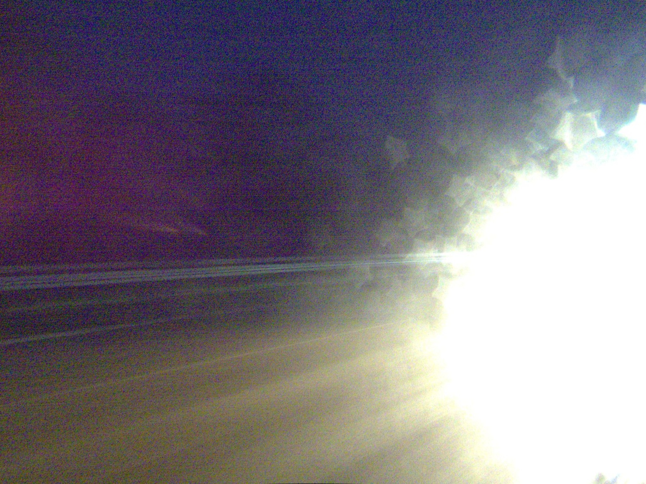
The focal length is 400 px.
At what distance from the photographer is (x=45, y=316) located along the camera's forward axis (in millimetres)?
8714

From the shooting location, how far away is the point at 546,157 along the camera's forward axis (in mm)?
42722

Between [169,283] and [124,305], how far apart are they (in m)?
2.60

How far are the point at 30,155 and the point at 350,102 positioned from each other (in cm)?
1588

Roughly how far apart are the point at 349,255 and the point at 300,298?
6677mm

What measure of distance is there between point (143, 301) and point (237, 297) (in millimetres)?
2363

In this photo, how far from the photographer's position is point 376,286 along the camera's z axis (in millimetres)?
13153

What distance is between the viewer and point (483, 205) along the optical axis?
31161mm

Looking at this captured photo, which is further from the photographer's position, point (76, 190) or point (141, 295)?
point (76, 190)

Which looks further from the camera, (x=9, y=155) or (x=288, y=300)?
(x=9, y=155)

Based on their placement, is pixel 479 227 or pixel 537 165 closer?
pixel 479 227

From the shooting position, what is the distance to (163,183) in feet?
79.6

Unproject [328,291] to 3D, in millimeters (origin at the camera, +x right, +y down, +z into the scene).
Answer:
(164, 1377, 11476)

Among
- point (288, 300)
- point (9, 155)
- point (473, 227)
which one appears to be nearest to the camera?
point (288, 300)

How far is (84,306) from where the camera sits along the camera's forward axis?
925 centimetres

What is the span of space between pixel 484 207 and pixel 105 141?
27.4 metres

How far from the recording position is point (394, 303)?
31.5 ft

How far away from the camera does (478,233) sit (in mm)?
33368

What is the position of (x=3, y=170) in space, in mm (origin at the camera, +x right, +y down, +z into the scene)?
(-10400, -2241, 12833)

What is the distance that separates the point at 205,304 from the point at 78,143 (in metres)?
9.17

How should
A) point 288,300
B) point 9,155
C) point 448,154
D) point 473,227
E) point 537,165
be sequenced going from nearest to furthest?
1. point 288,300
2. point 9,155
3. point 448,154
4. point 473,227
5. point 537,165

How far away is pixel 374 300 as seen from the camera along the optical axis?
10.1 m

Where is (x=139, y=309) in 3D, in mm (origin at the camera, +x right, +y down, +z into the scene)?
(-3916, 1402, 8508)
